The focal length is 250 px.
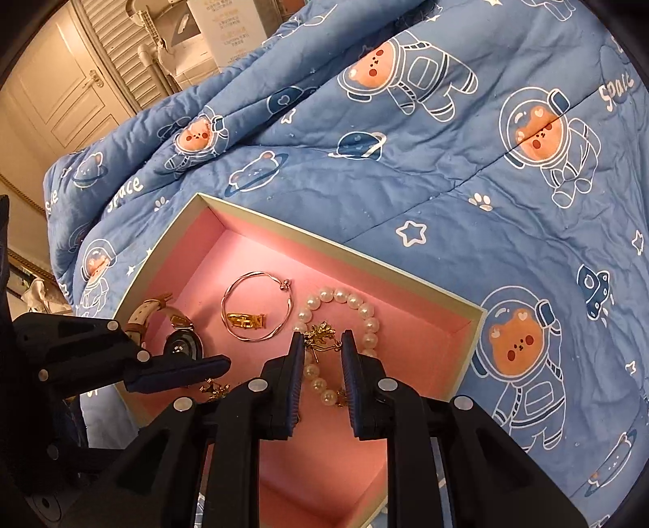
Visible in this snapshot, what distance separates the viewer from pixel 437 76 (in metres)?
0.124

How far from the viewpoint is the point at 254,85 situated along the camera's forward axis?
0.593ft

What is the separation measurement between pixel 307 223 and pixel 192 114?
205 millimetres

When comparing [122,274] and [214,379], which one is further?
[122,274]

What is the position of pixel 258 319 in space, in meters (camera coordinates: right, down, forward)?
(-0.042, 0.030, 0.156)

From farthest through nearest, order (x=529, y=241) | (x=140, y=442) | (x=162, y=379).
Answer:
(x=529, y=241)
(x=162, y=379)
(x=140, y=442)

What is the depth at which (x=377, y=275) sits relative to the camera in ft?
0.401

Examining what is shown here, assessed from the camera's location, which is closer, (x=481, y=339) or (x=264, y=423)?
(x=264, y=423)

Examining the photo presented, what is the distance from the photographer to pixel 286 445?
0.402 ft

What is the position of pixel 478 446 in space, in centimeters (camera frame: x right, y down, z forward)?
(4.2, 4.6, 4.5)

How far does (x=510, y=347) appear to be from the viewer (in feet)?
0.389

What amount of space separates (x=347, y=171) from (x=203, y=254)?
14.0 cm

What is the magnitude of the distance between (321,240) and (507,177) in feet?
0.534

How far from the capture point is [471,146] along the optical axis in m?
0.155

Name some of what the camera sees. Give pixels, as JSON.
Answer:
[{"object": "panelled door", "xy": [68, 81]}, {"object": "pearl bracelet", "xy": [357, 305]}]

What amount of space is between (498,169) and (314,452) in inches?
9.47

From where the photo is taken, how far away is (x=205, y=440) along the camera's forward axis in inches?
2.38

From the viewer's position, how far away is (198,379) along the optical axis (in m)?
0.113
